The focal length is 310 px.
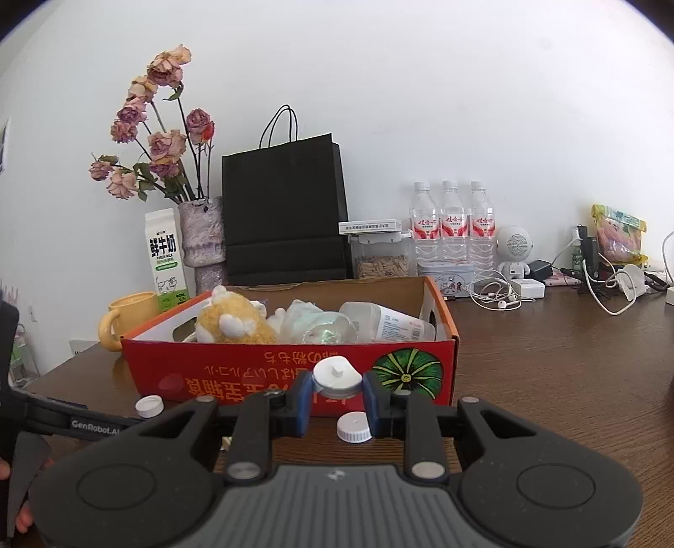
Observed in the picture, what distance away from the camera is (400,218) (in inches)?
25.97

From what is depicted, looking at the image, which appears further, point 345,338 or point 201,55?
point 201,55

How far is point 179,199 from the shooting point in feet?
2.034

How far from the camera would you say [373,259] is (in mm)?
587

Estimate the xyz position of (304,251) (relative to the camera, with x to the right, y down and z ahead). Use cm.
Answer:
(-6.3, -10.3, 59.8)

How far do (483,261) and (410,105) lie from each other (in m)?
0.383

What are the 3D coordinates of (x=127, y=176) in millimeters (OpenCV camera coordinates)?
(-441, -268, 512)

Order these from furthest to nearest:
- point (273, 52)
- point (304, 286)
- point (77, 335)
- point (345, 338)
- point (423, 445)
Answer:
point (77, 335) > point (273, 52) > point (304, 286) > point (345, 338) > point (423, 445)

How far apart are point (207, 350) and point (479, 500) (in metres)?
0.243

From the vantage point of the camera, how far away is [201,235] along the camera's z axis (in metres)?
0.617

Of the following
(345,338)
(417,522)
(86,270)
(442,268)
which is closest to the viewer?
(417,522)

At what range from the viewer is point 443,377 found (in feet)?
0.719

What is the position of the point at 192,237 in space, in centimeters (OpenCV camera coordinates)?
(-31.3, -14.5, 61.7)

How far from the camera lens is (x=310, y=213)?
22.69 inches

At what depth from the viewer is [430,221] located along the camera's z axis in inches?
23.87

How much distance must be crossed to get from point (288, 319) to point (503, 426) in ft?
0.642

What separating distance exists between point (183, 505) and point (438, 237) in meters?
0.636

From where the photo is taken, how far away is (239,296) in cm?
26.5

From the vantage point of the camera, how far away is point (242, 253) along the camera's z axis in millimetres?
625

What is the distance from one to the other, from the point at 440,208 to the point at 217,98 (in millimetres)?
624

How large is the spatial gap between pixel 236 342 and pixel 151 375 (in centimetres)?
11.8

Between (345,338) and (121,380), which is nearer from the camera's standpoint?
(345,338)

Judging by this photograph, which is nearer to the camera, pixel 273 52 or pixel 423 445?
pixel 423 445
